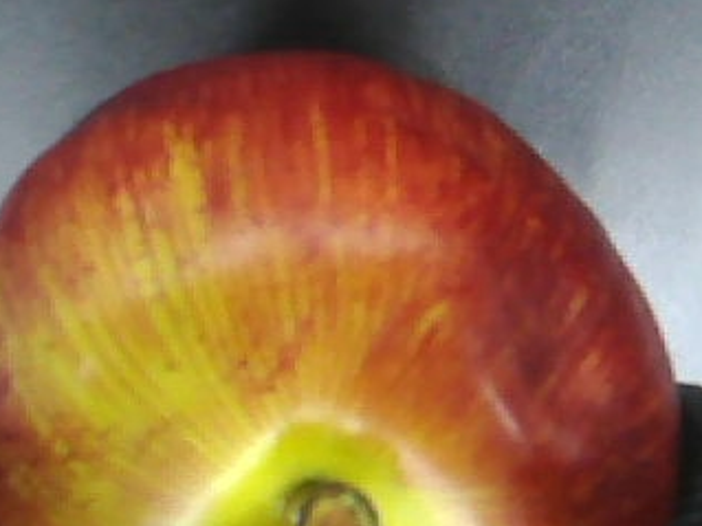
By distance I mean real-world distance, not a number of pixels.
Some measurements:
est. distance pixel (348, 205) to pixel (465, 40) ... 7cm.
spatial distance pixel (179, 139) to pixel (518, 100) ... 8cm.
measured depth of pixel (535, 355) ... 10cm.
closest to lens, pixel (348, 205) or pixel (465, 40) ... Pixel (348, 205).
more distant of pixel (289, 174) / pixel (626, 139) ... Pixel (626, 139).
line length pixel (626, 139) to pixel (289, 174) ... 9cm.
pixel (179, 139) camera range ... 10cm.
range to pixel (518, 100) ... 17cm.
